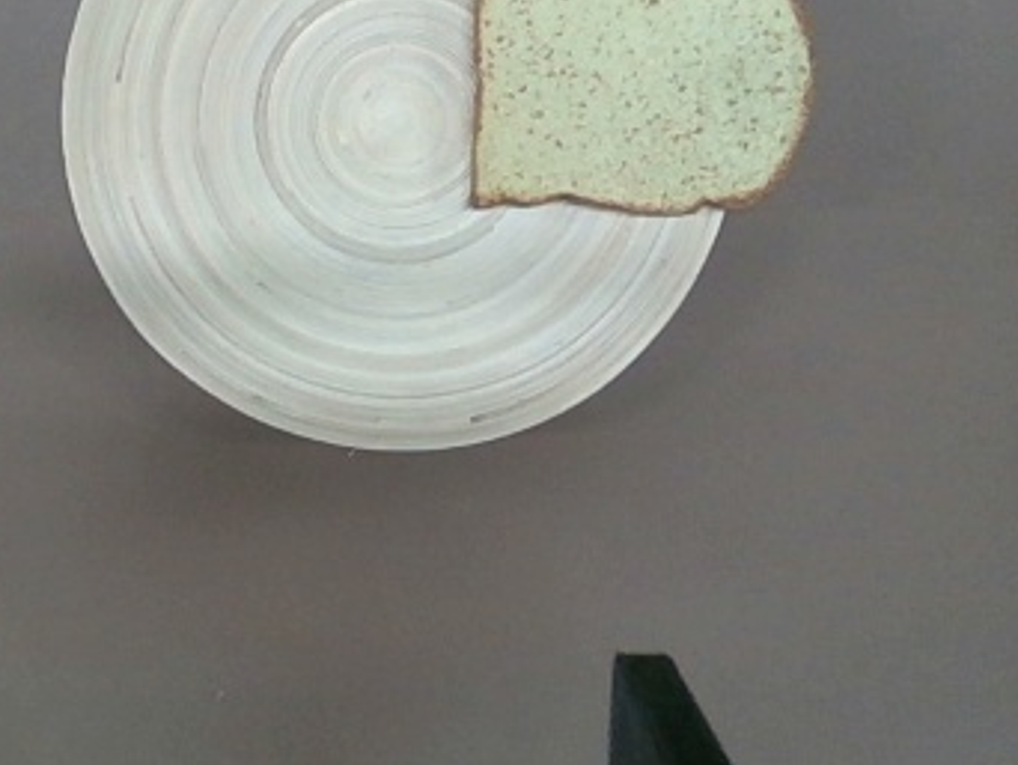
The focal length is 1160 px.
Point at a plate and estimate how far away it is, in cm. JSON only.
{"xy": [269, 55], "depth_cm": 52.8}
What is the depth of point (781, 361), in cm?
56.7
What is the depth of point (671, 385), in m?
0.570
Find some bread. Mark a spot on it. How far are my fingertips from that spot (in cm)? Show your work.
Where the fingertips would meet: at (276, 675), depth ~ 16.4 cm
Bread: at (641, 78), depth ~ 49.0 cm
Ahead = object depth - fingertip depth = 49.0 - 16.4 = 32.6 cm
Right of the fingertips ~ 13.5 cm
Down from the fingertips ~ -13.0 cm
Total distance = sqrt(ahead**2 + right**2 + down**2) = sqrt(32.6**2 + 13.5**2 + (-13.0)**2) = 37.6 cm
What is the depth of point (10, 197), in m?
0.550
